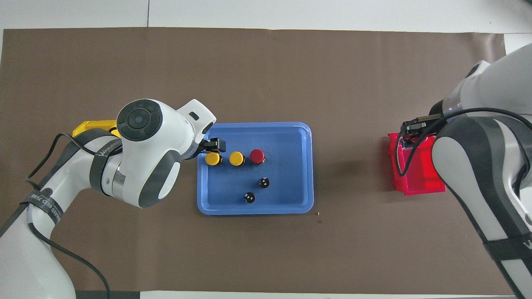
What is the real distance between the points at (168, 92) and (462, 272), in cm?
101.5
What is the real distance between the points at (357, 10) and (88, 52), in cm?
86.1
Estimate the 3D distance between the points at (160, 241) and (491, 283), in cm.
95.6
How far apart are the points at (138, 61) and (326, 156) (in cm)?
64.9
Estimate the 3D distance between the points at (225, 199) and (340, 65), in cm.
54.1
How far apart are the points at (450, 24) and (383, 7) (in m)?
0.217
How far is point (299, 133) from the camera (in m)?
0.853
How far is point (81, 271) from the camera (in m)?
0.810
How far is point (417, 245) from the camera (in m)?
0.818
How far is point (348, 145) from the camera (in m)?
0.855
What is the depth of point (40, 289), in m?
0.329
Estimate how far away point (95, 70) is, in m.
0.885
